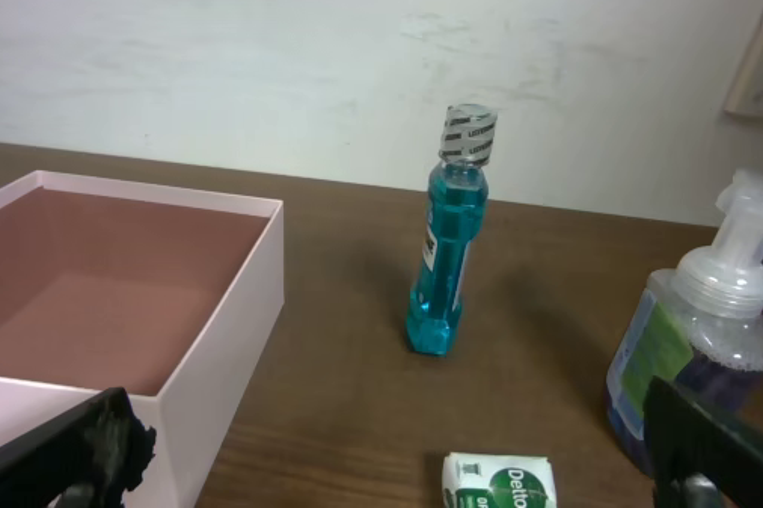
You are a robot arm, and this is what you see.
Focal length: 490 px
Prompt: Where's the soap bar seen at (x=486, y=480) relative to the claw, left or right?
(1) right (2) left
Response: 1

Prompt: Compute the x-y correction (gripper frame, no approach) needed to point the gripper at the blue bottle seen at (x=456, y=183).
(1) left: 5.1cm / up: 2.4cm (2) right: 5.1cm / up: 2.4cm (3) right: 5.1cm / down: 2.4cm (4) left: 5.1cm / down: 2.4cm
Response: 3

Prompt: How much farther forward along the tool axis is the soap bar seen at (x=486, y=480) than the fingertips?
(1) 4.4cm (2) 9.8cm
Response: 2

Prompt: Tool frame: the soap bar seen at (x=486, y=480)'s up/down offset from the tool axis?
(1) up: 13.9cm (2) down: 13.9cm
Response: 2

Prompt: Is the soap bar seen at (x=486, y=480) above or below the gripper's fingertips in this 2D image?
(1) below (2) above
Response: 1

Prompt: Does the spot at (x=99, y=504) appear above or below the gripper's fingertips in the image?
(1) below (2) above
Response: 1

